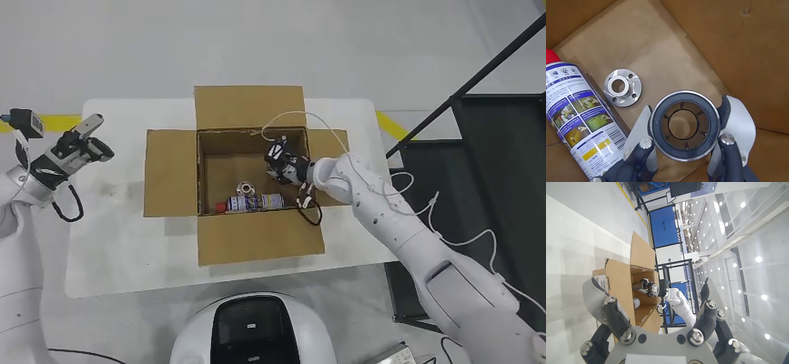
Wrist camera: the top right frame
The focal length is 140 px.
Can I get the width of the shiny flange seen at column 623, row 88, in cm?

Roughly 5.6 centimetres

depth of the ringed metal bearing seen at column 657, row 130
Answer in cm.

Roughly 10.0 centimetres

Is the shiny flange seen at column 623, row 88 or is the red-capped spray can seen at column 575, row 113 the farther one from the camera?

The shiny flange

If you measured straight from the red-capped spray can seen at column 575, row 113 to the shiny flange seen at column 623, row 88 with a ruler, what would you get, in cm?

Roughly 7.6 centimetres

